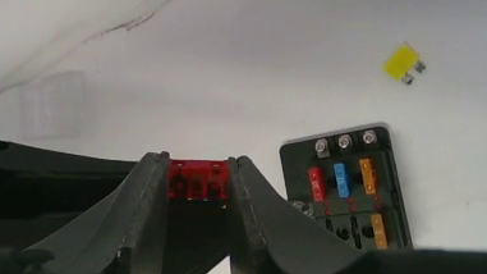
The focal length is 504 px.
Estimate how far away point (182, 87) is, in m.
0.384
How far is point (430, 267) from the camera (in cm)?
3.3
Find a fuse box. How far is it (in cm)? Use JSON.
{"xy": [344, 186], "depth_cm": 28.4}
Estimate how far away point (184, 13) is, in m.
0.386
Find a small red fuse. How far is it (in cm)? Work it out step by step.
Location: (200, 179)
Edge pixels: (198, 200), (199, 160)
Size in the image = sqrt((199 - 198)^2 + (200 - 160)^2) = 40 px
Real size: about 1.2 cm
Depth = focal length * real size / size in the image = 504 * 1.2 / 40 = 15.1 cm
